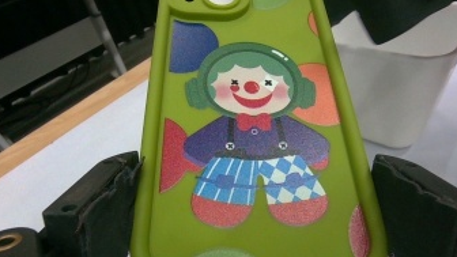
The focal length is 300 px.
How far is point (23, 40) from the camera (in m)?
1.65
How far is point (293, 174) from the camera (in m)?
0.09
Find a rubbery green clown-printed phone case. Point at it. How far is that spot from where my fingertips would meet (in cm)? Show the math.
Where the fingertips would meet: pixel (252, 180), depth ≈ 11.4 cm
Rubbery green clown-printed phone case: pixel (257, 229), depth ≈ 8.3 cm
Ahead = object depth - fingertip depth = 8.3 - 11.4 = -3.1 cm
Right of the fingertips ≈ -0.1 cm
Down from the fingertips ≈ 1.2 cm
Straight-line distance = √(ahead² + right² + down²) = √((-3.1)² + (-0.1)² + 1.2²) = 3.3 cm
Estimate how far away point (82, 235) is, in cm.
6.1
